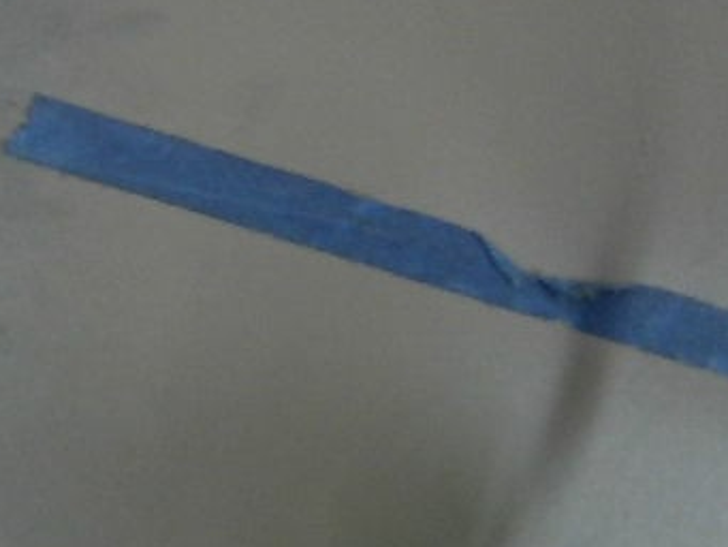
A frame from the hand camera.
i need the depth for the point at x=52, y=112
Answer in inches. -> About 5.8 in.
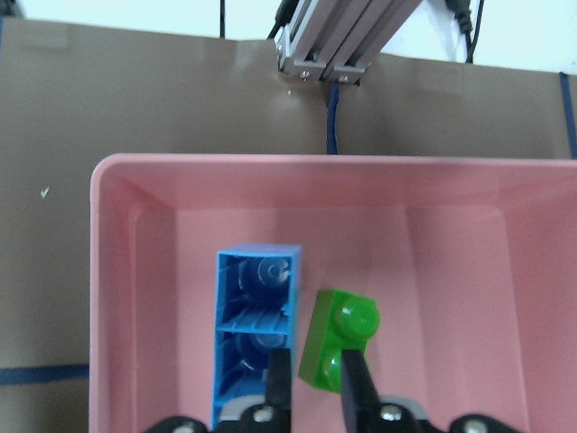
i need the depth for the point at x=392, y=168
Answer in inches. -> About 9.9 in.
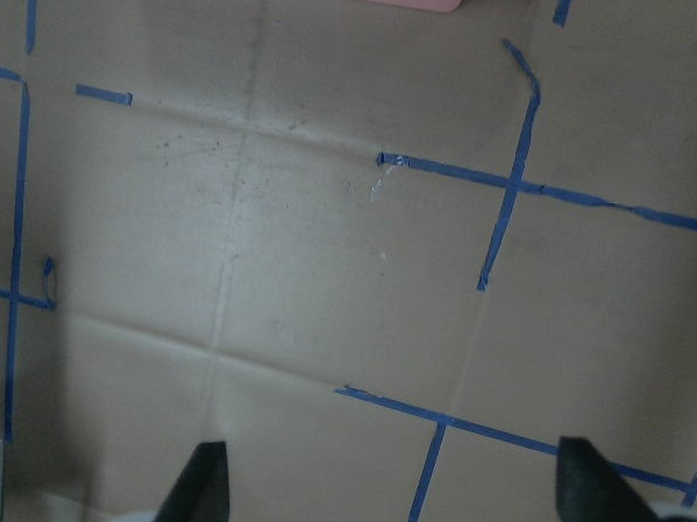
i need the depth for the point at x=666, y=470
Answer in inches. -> About 20.0 in.
